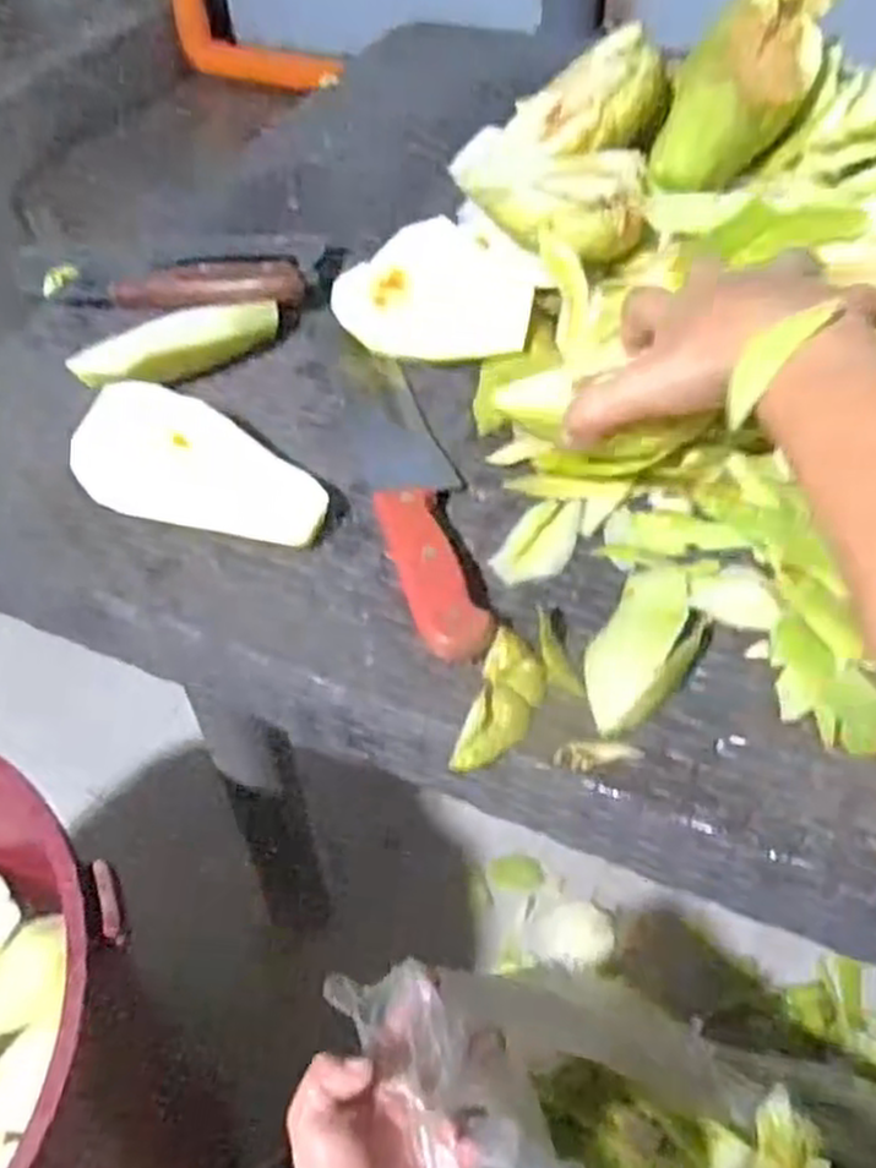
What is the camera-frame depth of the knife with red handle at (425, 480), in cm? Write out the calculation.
Opposite edges: (358, 344), (453, 662)
Actual size across the line of sight ≈ 17.4 cm
Size in the image = √((453 - 358)² + (662 - 344)²) = 332 px
Focal length ≈ 920 px
Depth = focal length · actual size / size in the image = 920 · 17.4 / 332 = 48.2 cm
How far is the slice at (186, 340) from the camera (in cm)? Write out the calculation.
Opposite edges: (71, 374), (282, 317)
Actual size across the line of sight ≈ 13.1 cm
Size in the image = √((282 - 71)² + (374 - 317)²) = 219 px
Depth = focal length · actual size / size in the image = 920 · 13.1 / 219 = 55.0 cm
